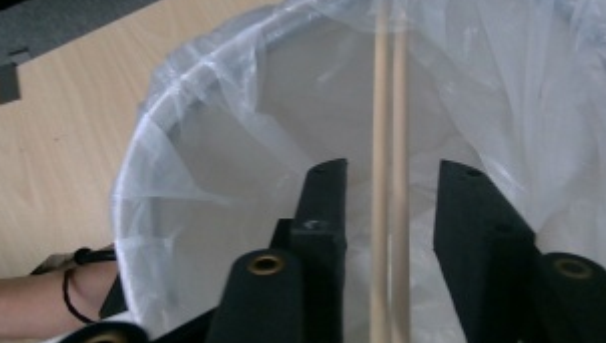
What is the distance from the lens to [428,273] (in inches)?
13.18

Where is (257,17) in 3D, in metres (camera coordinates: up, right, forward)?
(0.060, -0.017, 0.172)

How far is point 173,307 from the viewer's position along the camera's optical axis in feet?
0.454

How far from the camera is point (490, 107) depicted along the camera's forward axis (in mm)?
220

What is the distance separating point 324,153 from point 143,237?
130mm

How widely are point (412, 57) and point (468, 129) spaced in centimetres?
6.7

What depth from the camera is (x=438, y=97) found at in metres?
0.243

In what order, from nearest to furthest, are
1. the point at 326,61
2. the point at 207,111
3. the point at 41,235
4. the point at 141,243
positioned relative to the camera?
the point at 141,243 → the point at 207,111 → the point at 326,61 → the point at 41,235

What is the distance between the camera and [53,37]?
1196 mm

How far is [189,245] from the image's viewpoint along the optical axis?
6.61 inches

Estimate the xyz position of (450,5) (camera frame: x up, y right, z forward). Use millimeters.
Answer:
(71, 63, 179)

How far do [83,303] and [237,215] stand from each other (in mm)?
155

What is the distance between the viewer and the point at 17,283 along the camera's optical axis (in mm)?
316

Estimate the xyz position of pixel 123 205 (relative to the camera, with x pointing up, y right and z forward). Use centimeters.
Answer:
(-1.1, -5.8, 14.9)

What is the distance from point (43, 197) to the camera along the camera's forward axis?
42.1 cm

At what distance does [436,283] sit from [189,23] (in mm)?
356

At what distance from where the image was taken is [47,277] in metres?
0.315

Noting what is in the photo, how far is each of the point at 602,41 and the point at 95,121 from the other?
42.5 centimetres

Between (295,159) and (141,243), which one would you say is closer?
(141,243)

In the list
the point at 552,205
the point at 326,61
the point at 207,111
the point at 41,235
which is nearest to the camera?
the point at 207,111

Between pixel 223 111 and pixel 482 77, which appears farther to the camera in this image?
pixel 482 77

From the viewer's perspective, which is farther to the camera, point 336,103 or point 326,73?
point 336,103

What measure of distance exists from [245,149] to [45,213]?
302 mm
